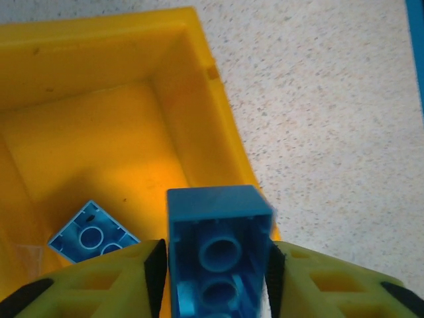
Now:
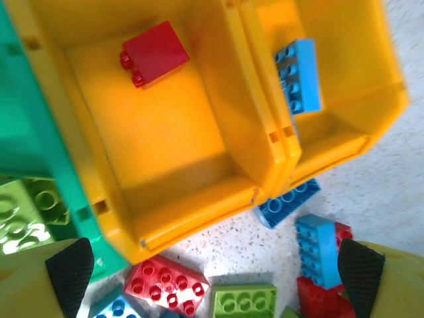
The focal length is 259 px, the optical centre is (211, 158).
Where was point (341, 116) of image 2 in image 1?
hidden
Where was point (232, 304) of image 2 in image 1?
out of view
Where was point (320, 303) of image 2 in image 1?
out of view
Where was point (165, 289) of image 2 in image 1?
out of view
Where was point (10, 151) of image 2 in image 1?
out of view
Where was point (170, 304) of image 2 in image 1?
out of view
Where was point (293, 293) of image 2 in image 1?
out of view
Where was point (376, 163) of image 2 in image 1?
hidden
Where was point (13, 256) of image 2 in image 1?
on the gripper
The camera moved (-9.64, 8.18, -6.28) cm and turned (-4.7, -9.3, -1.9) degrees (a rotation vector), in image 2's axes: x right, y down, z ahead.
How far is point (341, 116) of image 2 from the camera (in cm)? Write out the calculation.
Match in image 1: hidden, so can't triangulate
Depth by eye ≈ 25.8 cm
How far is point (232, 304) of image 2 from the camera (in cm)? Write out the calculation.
Match in image 1: out of view, so can't triangulate
Depth by eye ≈ 23.9 cm
